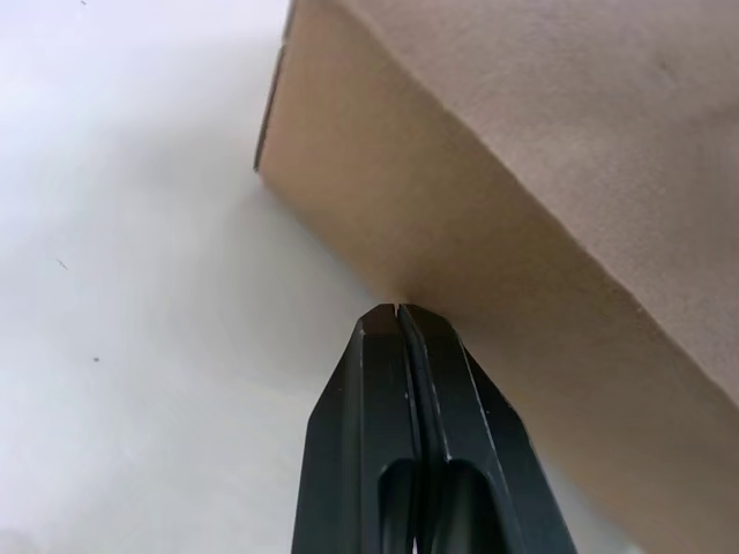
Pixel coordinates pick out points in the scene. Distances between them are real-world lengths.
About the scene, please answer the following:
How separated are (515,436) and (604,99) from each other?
55 mm

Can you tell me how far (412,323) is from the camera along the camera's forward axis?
0.07m

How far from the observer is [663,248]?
0.07m

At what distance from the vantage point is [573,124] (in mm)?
67

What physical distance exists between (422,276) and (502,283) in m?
0.02

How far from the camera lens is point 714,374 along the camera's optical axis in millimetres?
62

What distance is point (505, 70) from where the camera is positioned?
2.50 inches

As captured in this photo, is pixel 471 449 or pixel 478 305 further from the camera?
pixel 478 305

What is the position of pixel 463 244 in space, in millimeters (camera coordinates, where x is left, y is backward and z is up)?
(-15, -73, 6)

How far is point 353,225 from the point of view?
3.59 inches

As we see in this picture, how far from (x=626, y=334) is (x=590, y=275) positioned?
11 mm

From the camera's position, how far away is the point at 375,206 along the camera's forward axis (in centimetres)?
8.1

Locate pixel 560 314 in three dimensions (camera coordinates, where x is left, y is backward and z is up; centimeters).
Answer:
(-3.0, -7.0, -0.6)

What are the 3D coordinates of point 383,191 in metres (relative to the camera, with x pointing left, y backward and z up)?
(-0.003, -0.076, 0.015)

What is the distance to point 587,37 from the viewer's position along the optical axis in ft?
0.24

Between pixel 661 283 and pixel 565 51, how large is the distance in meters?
0.04

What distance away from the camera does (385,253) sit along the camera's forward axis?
3.50 inches
